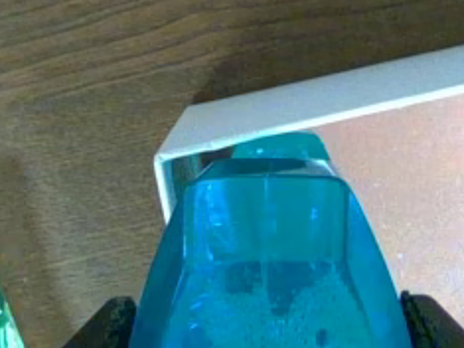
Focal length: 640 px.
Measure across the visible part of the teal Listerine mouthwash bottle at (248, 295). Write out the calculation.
True span ~ 3.2 cm
Edges: (143, 295), (395, 295)
Apparent span = 395 - 143 = 252 px
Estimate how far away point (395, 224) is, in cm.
24.3
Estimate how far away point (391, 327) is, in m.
0.08
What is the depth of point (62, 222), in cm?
23.8
